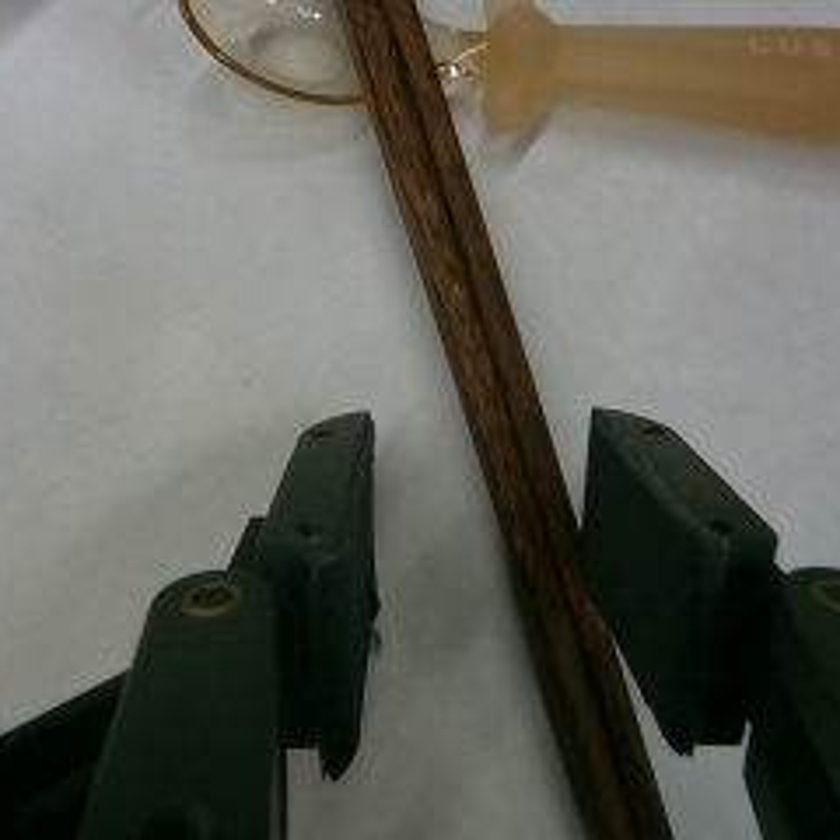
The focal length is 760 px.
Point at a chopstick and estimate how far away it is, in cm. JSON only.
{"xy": [586, 698], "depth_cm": 11.1}
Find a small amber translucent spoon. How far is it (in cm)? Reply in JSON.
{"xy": [834, 85], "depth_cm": 12.8}
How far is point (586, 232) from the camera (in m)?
0.13
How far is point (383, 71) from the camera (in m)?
0.13
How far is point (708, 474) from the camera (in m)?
0.08
